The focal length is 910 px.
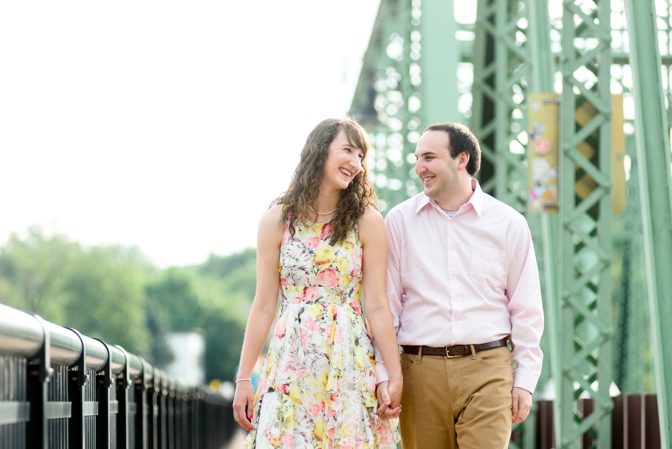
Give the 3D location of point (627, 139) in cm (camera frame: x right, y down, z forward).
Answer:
(645, -187, 2032)

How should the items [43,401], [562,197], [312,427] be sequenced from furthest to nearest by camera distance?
1. [562,197]
2. [312,427]
3. [43,401]

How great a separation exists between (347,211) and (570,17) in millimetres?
3225

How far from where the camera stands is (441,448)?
3.89 meters

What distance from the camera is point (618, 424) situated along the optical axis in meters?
6.11

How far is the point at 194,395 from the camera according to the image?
33.0ft

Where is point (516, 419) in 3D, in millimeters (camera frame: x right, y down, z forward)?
(759, 822, 3850)

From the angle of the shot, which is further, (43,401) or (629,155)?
(629,155)

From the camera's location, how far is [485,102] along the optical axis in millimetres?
9507

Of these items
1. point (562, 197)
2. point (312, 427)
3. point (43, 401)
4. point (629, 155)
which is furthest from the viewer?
point (629, 155)

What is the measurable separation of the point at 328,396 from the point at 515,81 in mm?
5806

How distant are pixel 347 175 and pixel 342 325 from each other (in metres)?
0.62

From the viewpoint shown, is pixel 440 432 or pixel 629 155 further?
pixel 629 155

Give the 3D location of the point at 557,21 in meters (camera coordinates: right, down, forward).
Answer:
(2.73, -2.50, 11.32)

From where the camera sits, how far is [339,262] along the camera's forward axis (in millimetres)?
3714

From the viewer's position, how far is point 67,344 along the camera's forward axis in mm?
2639

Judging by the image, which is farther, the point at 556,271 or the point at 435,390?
the point at 556,271

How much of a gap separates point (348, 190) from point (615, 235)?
2183cm

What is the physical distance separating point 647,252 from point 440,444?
184 cm

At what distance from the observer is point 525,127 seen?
9113 mm

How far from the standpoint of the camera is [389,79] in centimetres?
1759

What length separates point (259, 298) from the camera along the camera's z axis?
12.3 ft

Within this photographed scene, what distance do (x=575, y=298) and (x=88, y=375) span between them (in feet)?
12.7
